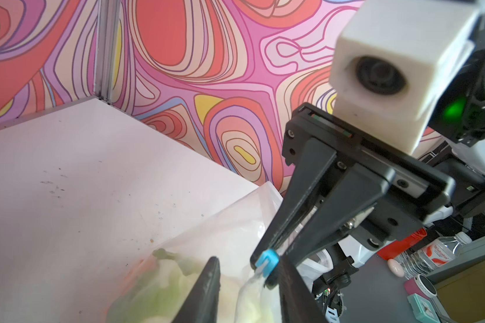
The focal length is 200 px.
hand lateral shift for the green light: 0.177 meters to the right
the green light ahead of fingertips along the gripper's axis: 0.102 meters
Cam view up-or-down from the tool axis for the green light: up
